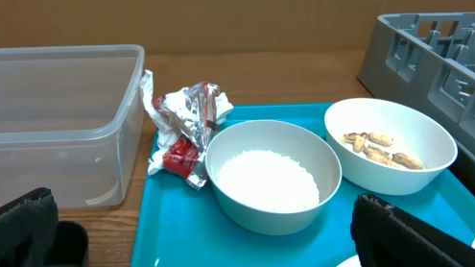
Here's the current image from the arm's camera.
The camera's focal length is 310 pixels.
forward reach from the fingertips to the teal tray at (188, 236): 0.12 meters
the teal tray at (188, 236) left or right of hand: left
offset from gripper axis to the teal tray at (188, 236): 0.01 meters to the left and 0.16 meters down
